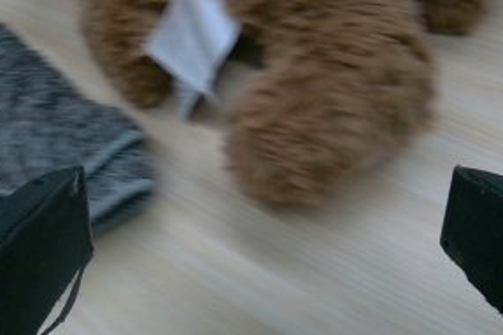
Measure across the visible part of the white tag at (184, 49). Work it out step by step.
Physical size ≈ 3.6 cm
Opposite edges: (148, 37), (221, 62)
Size in the image = sqrt((221 - 148)^2 + (62 - 37)^2) = 77 px
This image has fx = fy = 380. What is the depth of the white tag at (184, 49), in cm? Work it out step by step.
Depth = focal length * physical size / size in the image = 380 * 3.6 / 77 = 17.8 cm
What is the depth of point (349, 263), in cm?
15.1
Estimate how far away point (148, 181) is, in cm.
15.7
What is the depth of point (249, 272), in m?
0.15
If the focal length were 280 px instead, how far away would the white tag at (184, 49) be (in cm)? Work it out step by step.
Depth = focal length * physical size / size in the image = 280 * 3.6 / 77 = 13.1 cm
